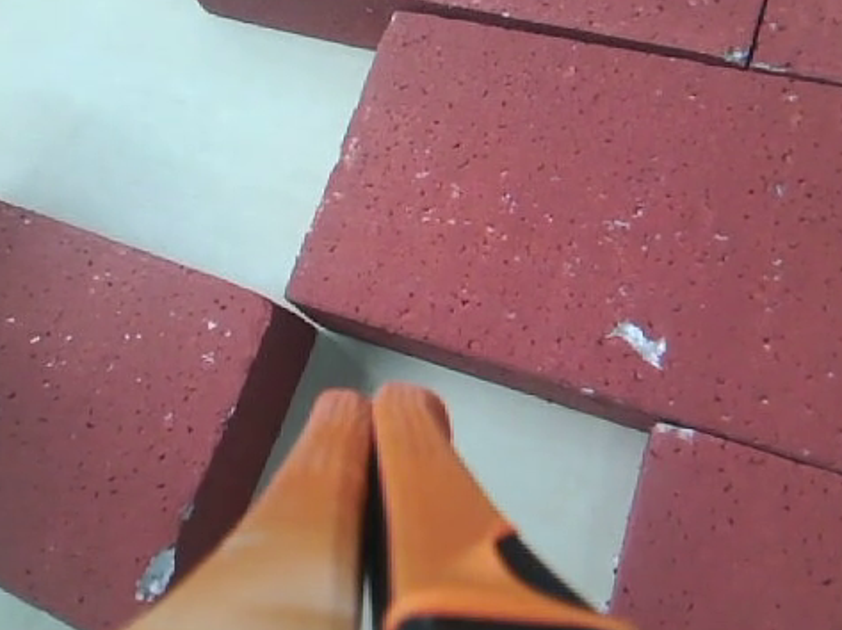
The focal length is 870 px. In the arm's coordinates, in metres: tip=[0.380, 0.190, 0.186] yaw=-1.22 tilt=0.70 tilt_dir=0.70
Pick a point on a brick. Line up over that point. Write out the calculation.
Brick: at (40, 392)
Where the gripper would land: (528, 477)
Error right in the picture ≈ -0.163 m
Error up in the picture ≈ 0.027 m
Picture right, in the arm's axes = (cos(yaw), sin(yaw)) = (cos(-1.22), sin(-1.22)) = (0.344, -0.939)
Picture up, in the arm's axes = (-sin(yaw), cos(yaw)) = (0.939, 0.344)
Move = error right * picture right + error up * picture up = -0.163 * (0.344, -0.939) + 0.027 * (0.939, 0.344) = (-0.031, 0.162) m
Target = tip + move = (0.380, 0.190) + (-0.031, 0.162) = (0.349, 0.352) m
Distance to move = sqrt((-0.031)^2 + 0.162^2) = 0.165 m
Lined up to begin with (within 0.02 m)? 0.165 >= 0.02, so no
